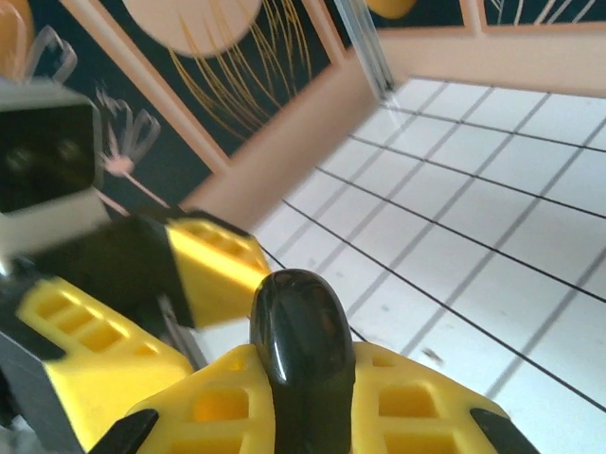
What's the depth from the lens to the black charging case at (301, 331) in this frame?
76 millimetres
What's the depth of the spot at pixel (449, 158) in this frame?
622 millimetres
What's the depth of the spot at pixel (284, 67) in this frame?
752 millimetres
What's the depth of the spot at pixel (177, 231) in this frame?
168 millimetres
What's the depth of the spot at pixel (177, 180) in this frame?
716 millimetres
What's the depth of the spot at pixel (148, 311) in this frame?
183 millimetres
